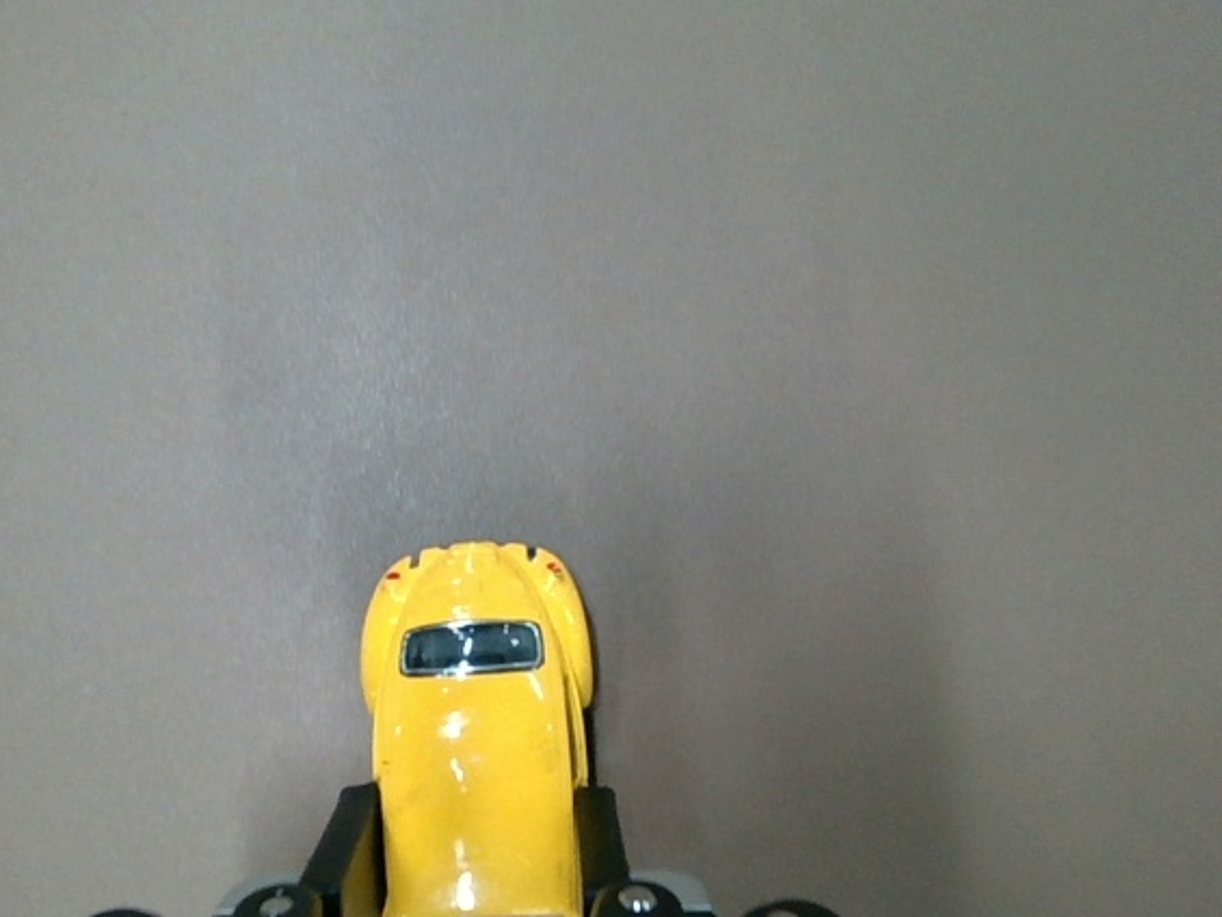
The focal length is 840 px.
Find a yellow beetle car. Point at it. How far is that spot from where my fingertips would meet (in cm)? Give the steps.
Where the fingertips would meet: pixel (479, 827), depth ~ 16.4 cm
Yellow beetle car: pixel (474, 636), depth ~ 15.7 cm
Ahead = object depth - fingertip depth = 15.7 - 16.4 = -0.7 cm
Right of the fingertips ~ 0.0 cm
Down from the fingertips ~ -3.8 cm
Distance = sqrt(ahead**2 + right**2 + down**2) = sqrt((-0.7)**2 + 0.0**2 + (-3.8)**2) = 3.9 cm
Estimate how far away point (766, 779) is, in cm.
18.3
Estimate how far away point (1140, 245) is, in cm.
19.1
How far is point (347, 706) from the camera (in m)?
0.183
